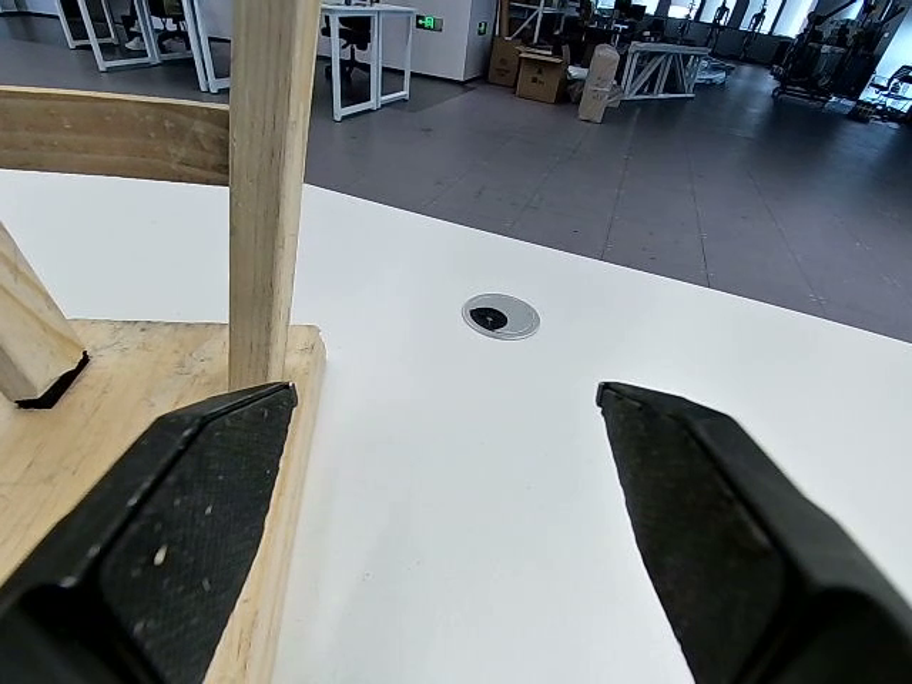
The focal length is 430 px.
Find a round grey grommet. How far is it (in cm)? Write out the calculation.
Pixel: (502, 317)
Opposite edges: (463, 317), (539, 317)
Span in the image = 539 - 463 = 76 px
Physical span ~ 5.9 cm
Distance = focal length * physical span / span in the image = 430 * 5.9 / 76 = 33.4 cm
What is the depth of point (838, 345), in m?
0.338
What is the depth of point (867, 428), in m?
0.273
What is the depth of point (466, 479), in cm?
21.9
